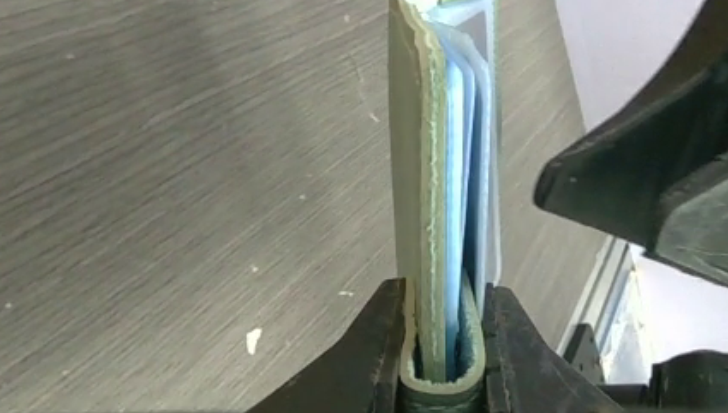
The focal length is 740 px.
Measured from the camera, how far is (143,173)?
0.257 metres

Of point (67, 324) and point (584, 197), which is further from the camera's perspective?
point (67, 324)

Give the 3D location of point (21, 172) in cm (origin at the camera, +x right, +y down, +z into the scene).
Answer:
(-9.6, -1.0, 22.2)

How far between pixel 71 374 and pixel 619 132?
17.3 centimetres

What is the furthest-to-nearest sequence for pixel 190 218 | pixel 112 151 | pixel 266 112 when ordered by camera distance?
pixel 266 112, pixel 190 218, pixel 112 151

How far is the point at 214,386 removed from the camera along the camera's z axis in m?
0.272

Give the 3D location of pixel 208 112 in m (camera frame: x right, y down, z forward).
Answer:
(-0.057, -0.035, 0.286)

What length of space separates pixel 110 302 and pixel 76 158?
46 millimetres

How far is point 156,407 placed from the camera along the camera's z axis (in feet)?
0.818

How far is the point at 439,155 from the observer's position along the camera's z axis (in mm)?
105

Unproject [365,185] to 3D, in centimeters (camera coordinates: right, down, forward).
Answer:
(0.2, -1.0, 37.1)

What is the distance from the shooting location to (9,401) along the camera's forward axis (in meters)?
0.210

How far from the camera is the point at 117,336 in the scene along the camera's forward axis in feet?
0.790

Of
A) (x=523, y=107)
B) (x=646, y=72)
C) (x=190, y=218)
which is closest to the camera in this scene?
(x=190, y=218)

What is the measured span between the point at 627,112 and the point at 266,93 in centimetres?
16.0

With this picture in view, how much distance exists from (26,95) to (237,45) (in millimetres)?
97

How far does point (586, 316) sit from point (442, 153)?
580mm

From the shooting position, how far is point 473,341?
104 millimetres

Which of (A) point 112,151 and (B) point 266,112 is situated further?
(B) point 266,112

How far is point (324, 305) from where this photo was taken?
33.0 centimetres

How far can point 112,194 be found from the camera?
246mm

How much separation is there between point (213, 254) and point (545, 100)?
0.419 metres

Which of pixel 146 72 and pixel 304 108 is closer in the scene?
pixel 146 72
